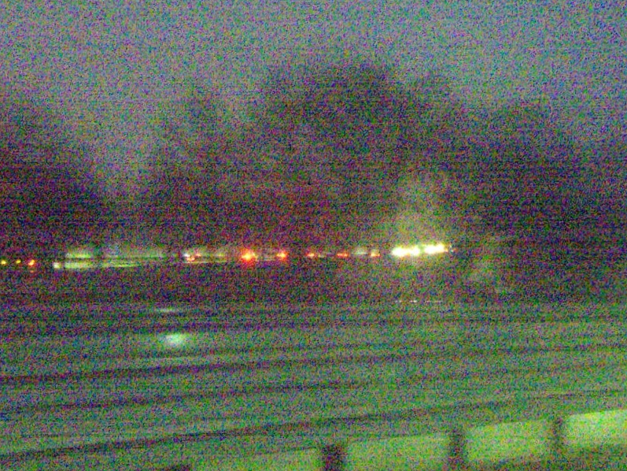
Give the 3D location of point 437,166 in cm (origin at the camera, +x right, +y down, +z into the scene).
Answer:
(550, -296, 3587)

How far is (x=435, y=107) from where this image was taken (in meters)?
46.1

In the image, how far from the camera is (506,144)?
40.1 metres

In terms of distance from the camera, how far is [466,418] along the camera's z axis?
476 centimetres

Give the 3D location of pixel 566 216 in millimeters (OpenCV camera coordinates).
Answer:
(13146, -911, 42045)

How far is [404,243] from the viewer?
3607cm

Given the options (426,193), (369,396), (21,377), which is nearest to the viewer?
(21,377)

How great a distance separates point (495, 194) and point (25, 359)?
39262mm

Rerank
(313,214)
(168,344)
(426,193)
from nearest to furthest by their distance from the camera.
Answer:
(168,344), (313,214), (426,193)

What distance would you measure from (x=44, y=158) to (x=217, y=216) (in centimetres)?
1451

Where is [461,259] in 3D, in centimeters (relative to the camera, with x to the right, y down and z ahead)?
(820, 131, 4448)

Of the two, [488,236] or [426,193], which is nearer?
[426,193]

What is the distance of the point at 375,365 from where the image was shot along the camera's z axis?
14.2 ft

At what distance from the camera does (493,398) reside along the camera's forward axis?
16.5ft

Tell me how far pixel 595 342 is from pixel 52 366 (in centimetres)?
393

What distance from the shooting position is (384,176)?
3278 cm

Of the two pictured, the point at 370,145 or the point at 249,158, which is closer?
the point at 370,145

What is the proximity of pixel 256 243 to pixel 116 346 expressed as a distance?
111ft

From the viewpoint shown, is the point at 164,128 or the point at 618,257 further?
the point at 618,257

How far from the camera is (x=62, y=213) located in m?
45.1

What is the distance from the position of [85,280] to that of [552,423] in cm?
1287

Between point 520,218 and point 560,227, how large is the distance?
4.72 m

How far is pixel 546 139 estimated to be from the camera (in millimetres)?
43107
